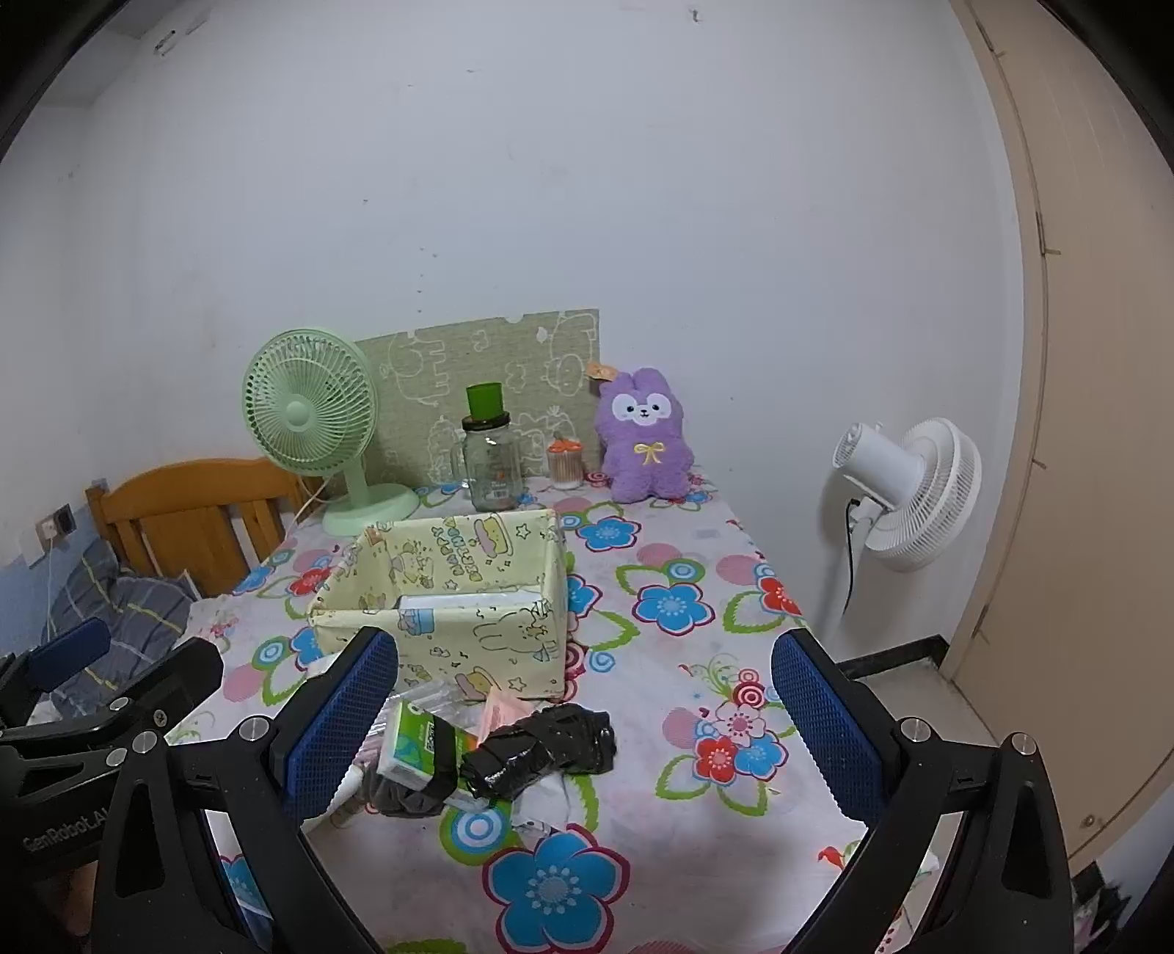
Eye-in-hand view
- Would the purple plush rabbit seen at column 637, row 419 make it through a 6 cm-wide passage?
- No.
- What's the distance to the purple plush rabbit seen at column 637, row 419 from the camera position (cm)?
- ~66.3 cm.
